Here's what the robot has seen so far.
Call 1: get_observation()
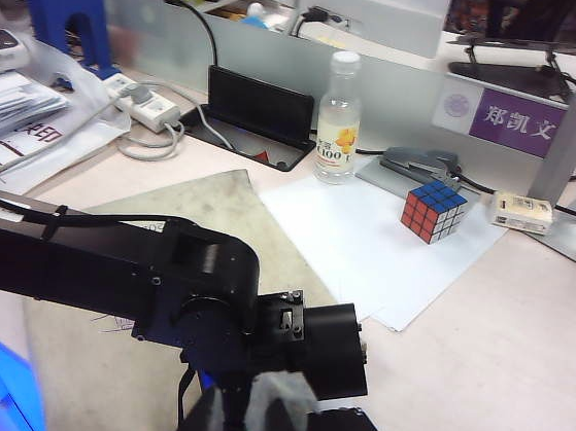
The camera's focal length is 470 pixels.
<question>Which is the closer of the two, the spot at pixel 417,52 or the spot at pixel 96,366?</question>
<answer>The spot at pixel 96,366.</answer>
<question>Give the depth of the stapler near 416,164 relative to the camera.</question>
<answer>~77.5cm.</answer>
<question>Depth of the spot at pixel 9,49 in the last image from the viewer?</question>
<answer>~82.5cm.</answer>
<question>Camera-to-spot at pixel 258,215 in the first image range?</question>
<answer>~67.9cm.</answer>
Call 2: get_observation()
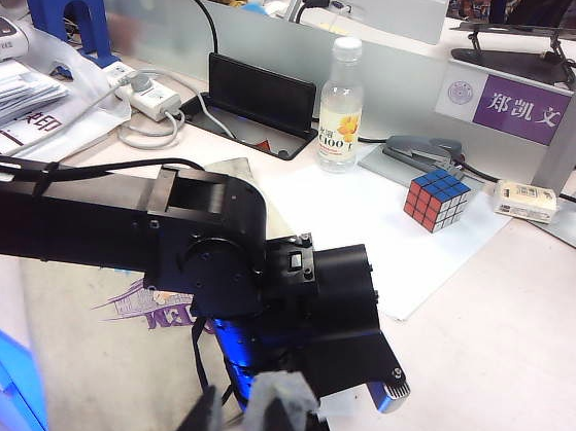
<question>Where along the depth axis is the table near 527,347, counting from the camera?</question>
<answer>~53.0cm.</answer>
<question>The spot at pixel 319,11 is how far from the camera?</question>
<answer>~94.4cm.</answer>
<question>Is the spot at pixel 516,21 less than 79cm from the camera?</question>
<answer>No.</answer>
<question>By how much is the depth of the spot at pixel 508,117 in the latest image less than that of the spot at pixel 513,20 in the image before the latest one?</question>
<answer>85.8cm.</answer>
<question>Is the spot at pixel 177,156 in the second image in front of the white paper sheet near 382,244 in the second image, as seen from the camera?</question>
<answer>No.</answer>
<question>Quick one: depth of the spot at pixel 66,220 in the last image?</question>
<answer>~24.7cm.</answer>
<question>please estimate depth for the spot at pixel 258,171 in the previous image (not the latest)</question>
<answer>~78.6cm.</answer>
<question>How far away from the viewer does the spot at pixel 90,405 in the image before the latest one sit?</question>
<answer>~46.6cm.</answer>
